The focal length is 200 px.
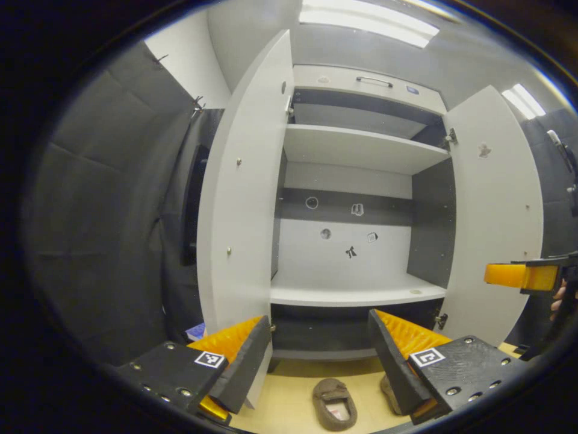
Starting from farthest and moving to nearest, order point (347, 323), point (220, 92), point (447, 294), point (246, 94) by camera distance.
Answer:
point (220, 92), point (347, 323), point (447, 294), point (246, 94)

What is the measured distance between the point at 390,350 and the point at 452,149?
58.2 centimetres

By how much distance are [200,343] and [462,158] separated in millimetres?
621

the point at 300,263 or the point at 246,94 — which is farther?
the point at 300,263

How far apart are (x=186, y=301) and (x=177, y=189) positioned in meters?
0.569

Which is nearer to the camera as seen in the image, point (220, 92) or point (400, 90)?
point (400, 90)

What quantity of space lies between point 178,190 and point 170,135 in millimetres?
398

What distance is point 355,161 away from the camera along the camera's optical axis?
0.566 m

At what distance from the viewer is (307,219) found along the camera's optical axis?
0.615 meters

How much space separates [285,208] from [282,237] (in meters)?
0.107

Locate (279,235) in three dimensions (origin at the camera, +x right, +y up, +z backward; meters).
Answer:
(-0.033, -0.069, -0.613)

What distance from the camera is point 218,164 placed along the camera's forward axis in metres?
0.144

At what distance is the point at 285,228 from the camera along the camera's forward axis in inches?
24.46

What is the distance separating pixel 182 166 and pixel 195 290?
2.143 feet

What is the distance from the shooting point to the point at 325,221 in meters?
0.609

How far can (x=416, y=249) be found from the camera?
530 mm

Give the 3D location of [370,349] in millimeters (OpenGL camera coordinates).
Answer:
(220, -441, -392)

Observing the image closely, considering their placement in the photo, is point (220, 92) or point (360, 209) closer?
point (360, 209)

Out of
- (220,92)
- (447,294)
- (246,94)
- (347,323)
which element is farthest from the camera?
(220,92)

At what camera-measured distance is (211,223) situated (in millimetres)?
140

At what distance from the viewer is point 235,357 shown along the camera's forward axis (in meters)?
0.084

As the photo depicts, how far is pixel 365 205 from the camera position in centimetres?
59.9

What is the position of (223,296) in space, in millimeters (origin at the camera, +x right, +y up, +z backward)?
(-62, -81, -155)
